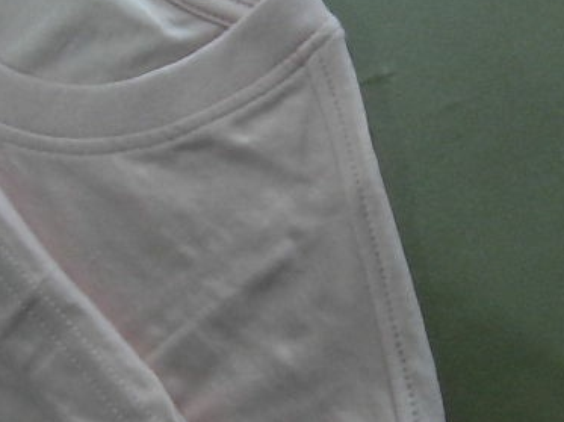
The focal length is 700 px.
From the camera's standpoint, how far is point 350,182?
188 millimetres

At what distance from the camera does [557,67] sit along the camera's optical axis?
0.609 feet

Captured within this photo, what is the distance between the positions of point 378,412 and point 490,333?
0.035 metres

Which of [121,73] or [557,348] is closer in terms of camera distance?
[557,348]

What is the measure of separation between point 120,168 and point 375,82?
2.98 inches

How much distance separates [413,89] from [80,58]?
9.6 cm

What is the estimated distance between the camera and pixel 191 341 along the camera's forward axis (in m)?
0.190

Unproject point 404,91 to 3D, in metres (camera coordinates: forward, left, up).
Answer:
(0.191, -0.033, 0.032)

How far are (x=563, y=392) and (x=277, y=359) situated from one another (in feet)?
0.236

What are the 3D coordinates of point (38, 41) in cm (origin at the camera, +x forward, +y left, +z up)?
(20.7, 7.3, 5.0)

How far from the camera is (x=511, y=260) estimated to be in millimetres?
181

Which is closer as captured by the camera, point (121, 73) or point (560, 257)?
point (560, 257)

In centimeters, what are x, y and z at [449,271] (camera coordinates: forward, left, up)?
(18.3, -4.4, -1.6)

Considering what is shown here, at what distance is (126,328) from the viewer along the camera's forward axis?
0.634 ft

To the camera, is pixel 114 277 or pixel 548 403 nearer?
pixel 548 403

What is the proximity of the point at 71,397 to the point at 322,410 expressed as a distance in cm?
6.9

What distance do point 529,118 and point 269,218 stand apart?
0.073m

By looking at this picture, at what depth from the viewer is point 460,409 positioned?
17.8 centimetres

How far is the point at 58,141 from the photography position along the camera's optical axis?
0.665 ft

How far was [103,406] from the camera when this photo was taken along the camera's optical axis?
0.186 metres

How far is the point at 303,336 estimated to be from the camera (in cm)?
18.5
